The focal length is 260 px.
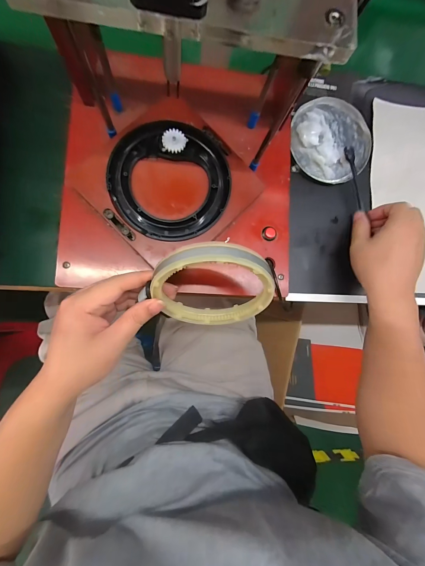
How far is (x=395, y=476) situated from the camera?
270mm

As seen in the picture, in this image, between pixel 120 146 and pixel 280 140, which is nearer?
pixel 120 146

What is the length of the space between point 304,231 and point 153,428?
382 millimetres

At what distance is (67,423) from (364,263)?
15.83 inches

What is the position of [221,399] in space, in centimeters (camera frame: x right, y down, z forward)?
(1.7, 21.0, 47.0)

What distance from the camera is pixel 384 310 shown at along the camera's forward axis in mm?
318

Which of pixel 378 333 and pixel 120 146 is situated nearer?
pixel 120 146

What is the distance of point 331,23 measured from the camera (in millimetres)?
156

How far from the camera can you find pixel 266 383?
0.51 metres

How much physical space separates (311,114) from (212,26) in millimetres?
300

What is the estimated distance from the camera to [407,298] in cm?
31.4

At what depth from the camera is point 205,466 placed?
0.34 metres

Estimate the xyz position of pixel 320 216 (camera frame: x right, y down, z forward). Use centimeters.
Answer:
(16.5, -10.2, 39.8)

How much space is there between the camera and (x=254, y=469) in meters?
0.37

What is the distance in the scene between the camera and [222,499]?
319mm

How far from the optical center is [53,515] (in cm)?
32.4

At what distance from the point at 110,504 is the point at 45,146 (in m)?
0.47

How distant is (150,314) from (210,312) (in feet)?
0.27

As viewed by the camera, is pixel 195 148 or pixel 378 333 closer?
pixel 195 148

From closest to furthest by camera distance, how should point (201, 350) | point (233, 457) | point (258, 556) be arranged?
point (258, 556)
point (233, 457)
point (201, 350)

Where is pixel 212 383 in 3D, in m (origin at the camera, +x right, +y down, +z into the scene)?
(0.000, 0.186, 0.479)

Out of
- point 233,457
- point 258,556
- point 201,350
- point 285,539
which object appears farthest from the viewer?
point 201,350

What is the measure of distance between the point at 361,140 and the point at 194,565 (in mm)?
565
